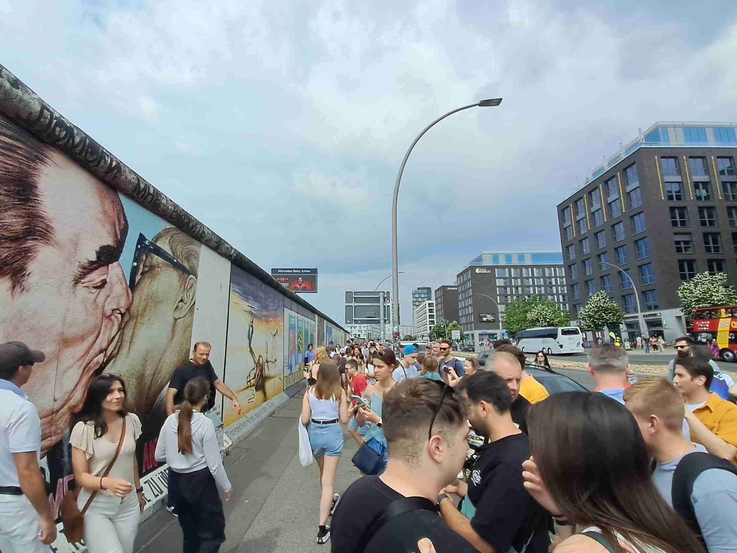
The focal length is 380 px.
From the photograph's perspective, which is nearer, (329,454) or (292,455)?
(329,454)

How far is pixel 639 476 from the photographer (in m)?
1.26

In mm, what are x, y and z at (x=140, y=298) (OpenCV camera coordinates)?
(-2807, 274, 4638)

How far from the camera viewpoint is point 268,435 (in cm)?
806

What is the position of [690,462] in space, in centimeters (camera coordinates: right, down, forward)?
(137, 80, 166)

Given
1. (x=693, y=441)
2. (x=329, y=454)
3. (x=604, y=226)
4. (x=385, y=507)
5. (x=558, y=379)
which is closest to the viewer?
(x=385, y=507)

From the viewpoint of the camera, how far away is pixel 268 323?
11293 mm

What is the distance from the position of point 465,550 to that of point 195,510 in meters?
2.64

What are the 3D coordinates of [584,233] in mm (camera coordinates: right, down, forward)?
(33281, -6586, 60327)

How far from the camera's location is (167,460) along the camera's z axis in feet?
10.1

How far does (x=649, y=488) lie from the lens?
124cm

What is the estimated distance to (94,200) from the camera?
3851 mm

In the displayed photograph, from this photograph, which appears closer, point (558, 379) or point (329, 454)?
point (329, 454)

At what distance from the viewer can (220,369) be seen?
282 inches

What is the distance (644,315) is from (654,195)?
1462 cm

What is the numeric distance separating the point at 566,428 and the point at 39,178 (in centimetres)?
419

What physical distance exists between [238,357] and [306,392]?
4672 mm

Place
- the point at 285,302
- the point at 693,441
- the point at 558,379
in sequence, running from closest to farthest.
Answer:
the point at 693,441 < the point at 558,379 < the point at 285,302

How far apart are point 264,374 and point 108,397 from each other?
27.1ft

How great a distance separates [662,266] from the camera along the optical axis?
149ft

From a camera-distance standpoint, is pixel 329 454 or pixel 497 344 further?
pixel 497 344

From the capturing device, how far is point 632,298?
5059cm

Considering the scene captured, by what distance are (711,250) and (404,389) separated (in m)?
60.3
